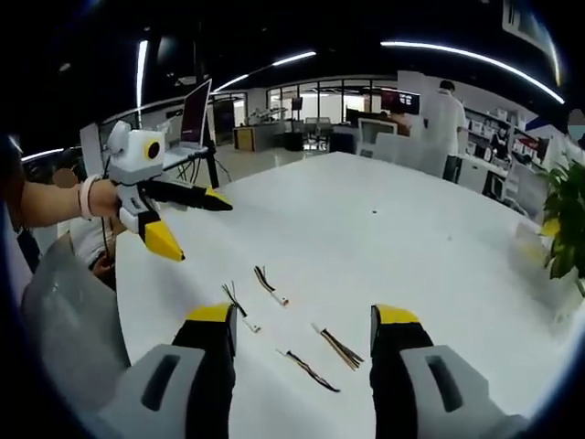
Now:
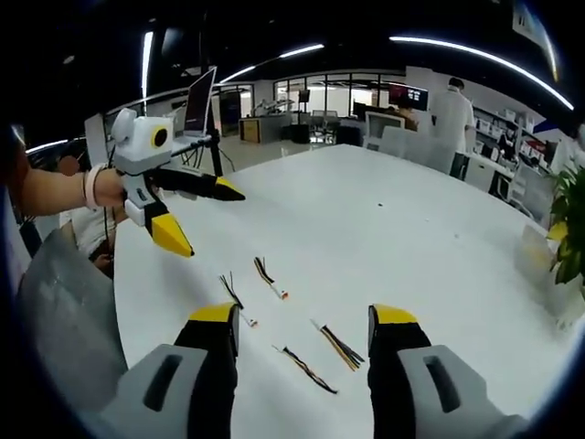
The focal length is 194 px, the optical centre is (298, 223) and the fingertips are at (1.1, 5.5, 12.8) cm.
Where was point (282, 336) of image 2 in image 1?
[285, 340]
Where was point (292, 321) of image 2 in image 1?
[293, 326]
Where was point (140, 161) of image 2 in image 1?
[134, 172]
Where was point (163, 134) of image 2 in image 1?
[155, 147]
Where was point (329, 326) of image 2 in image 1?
[329, 330]
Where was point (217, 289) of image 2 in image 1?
[217, 295]
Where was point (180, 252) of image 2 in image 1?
[172, 257]
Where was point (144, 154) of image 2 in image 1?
[138, 165]
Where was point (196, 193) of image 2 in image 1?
[186, 204]
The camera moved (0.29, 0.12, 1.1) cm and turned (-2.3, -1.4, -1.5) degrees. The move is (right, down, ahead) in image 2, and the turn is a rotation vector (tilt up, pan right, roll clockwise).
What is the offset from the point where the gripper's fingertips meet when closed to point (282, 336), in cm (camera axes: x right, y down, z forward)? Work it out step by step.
Same point in image 1: (285, 340)
Lens distortion: too large to triangulate
Depth ≈ 20.1 cm
Right of the camera ≈ -1.9 cm
Down from the camera ≈ 13.3 cm
From the fingertips = (right, down, depth) − fingertips = (-1.9, 13.3, 20.1) − (1.1, 5.5, 12.8) = (-3.0, 7.8, 7.3) cm
Is that point where the fingertips would close? no
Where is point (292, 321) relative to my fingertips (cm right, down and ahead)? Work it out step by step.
Same point in image 1: (293, 326)
Lens distortion: small
Without the rotation = (293, 326) rotated by (2.3, 1.4, 1.5) degrees = (295, 316)
Disparity in y = 316 − 321 = -5 px, too small to triangulate
Depth ≈ 21.8 cm
Right of the camera ≈ -0.8 cm
Down from the camera ≈ 12.1 cm
From the fingertips = (right, down, depth) − fingertips = (-0.8, 12.1, 21.8) − (1.1, 5.5, 12.8) = (-1.9, 6.6, 9.0) cm
Is that point where the fingertips would close? no
